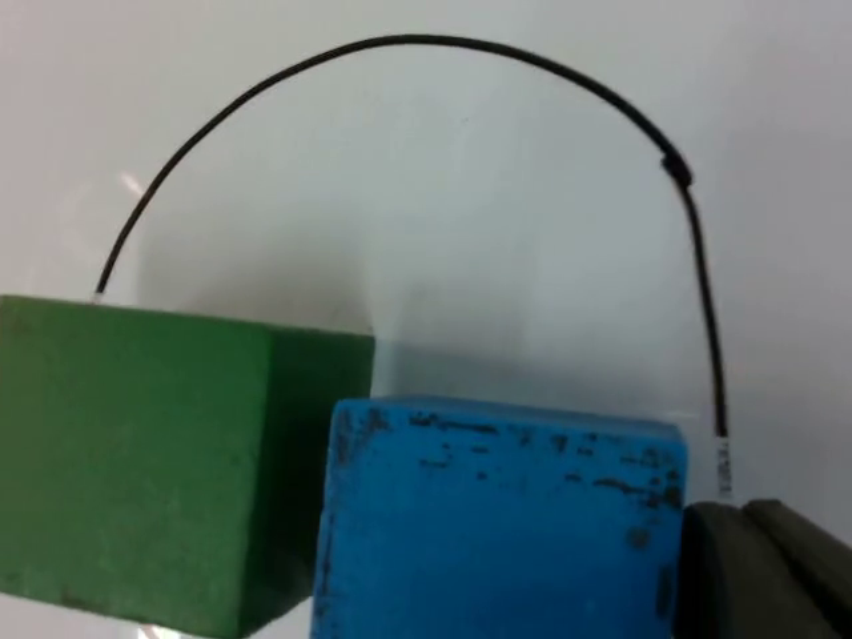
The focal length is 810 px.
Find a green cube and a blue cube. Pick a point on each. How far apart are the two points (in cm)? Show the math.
Green cube: at (164, 438), depth ≈ 12.6 cm
Blue cube: at (481, 519), depth ≈ 11.4 cm
Offset in the image plane ≈ 4.9 cm
Depth offset = 12.6 - 11.4 = 1.2 cm
Total distance = √(offset in the image plane² + depth offset²) = √(4.9² + 1.2²) = 5.0 cm
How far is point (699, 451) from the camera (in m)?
0.154
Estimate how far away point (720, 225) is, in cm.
15.6
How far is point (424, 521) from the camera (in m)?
0.116
